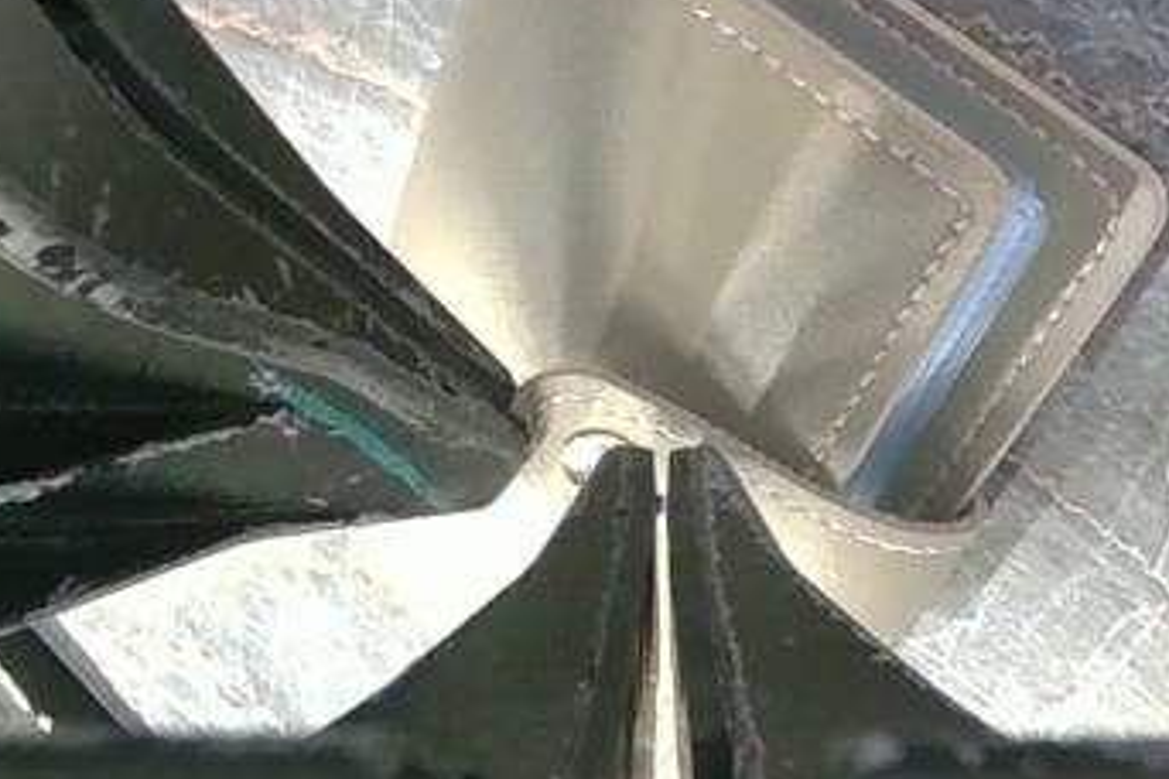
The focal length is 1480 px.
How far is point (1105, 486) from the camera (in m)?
0.158
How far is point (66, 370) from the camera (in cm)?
12.0
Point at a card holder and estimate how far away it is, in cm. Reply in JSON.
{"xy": [760, 213], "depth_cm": 14.5}
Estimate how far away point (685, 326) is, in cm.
15.1
